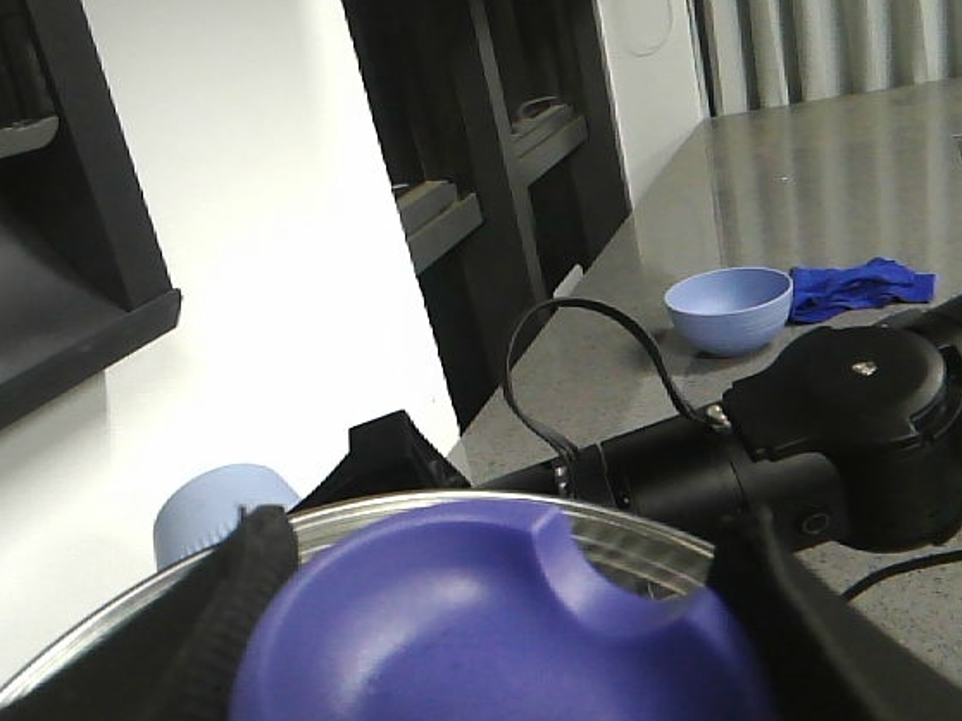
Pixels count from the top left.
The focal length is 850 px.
### Is the blue bowl located at [721, 314] over 60 mm wide?
yes

### Which way must the blue bowl located at [721, 314] move to be centred horizontally in the photo, right or left?
left

